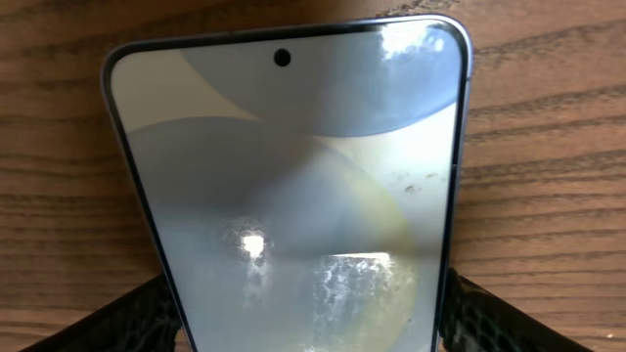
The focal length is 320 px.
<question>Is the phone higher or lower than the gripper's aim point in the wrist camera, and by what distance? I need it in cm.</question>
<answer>3.3 centimeters up</answer>
